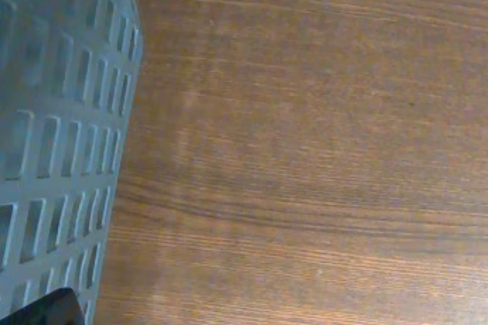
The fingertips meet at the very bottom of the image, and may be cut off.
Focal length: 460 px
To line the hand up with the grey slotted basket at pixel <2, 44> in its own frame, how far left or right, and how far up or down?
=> 121 mm to the left / 31 mm up.
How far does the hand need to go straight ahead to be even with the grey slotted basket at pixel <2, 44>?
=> 107 mm.
